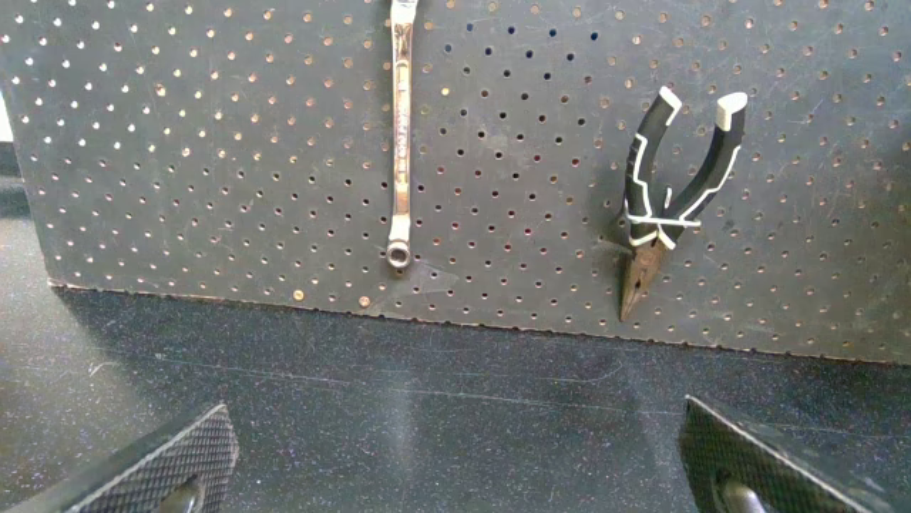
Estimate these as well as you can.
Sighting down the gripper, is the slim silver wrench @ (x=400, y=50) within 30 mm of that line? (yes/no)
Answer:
No
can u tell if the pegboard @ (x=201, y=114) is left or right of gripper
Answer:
Left
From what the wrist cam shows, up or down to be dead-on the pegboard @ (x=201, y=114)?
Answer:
Up
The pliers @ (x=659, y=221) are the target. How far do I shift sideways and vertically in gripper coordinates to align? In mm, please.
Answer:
Right by 119 mm, then down by 32 mm
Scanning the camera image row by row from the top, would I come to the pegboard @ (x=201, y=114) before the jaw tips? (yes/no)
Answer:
Yes
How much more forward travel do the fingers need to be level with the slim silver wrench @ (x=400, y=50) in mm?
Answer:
238 mm
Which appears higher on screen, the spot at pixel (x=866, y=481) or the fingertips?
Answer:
The fingertips
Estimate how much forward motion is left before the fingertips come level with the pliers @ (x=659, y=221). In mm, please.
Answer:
200 mm
